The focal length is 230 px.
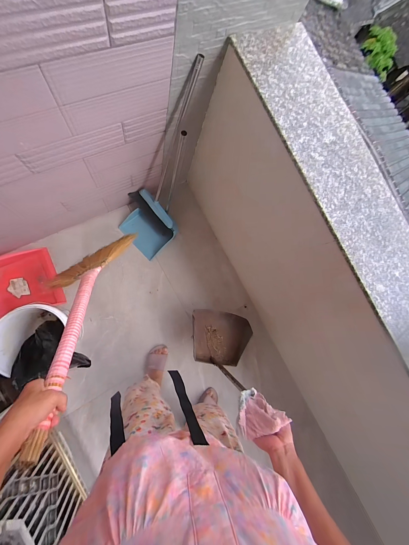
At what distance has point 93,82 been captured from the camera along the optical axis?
0.516m

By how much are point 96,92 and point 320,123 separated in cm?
58.2

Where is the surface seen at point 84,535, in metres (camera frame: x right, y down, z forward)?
(-0.130, 0.283, 0.243)

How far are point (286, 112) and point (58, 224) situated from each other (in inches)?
40.72

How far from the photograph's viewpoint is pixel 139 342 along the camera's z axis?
1.166m

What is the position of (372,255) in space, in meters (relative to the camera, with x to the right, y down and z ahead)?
(0.444, -0.045, 0.597)

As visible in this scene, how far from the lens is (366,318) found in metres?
0.638

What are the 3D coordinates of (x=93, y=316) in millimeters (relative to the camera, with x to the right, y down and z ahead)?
(-544, 215, 1101)

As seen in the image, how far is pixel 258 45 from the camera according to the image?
589mm

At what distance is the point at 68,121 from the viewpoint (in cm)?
57.5

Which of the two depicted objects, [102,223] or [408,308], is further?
[102,223]

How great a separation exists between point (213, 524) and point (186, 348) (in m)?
0.981

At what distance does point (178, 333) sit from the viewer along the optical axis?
1202 millimetres

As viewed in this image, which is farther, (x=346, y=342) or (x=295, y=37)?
(x=346, y=342)

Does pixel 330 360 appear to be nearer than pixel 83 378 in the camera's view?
Yes

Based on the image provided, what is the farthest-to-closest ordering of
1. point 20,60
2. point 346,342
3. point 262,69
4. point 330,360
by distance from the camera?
point 330,360
point 346,342
point 262,69
point 20,60

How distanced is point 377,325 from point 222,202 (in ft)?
2.597

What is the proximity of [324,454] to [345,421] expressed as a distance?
402mm

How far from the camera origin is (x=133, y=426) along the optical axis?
1.848 ft

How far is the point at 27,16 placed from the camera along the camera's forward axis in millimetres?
366

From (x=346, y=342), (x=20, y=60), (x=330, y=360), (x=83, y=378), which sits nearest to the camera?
(x=20, y=60)

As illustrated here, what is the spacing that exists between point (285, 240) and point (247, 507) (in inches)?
30.41

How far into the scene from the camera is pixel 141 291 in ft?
3.839
